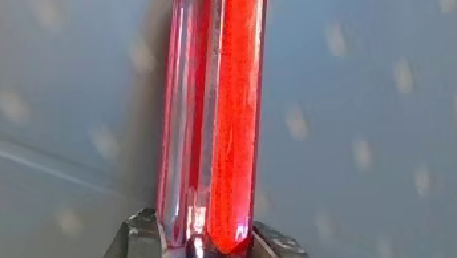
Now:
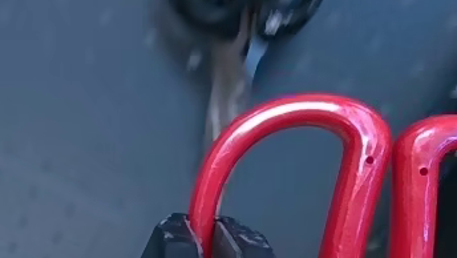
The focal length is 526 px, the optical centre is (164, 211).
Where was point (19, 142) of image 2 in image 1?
out of view
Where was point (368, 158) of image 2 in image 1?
moved
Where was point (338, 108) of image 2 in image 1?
moved
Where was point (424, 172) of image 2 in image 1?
moved
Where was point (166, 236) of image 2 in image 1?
on the gripper
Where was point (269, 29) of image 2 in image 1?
out of view
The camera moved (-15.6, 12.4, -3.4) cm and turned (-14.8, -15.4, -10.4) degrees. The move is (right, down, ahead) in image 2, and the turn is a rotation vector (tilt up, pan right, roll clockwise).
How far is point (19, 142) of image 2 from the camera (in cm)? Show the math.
Same point in image 1: out of view, so can't triangulate
Depth by eye ~ 30.2 cm
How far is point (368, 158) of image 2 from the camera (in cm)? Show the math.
Same point in image 1: it moved, so can't triangulate
Depth by eye ~ 11.0 cm
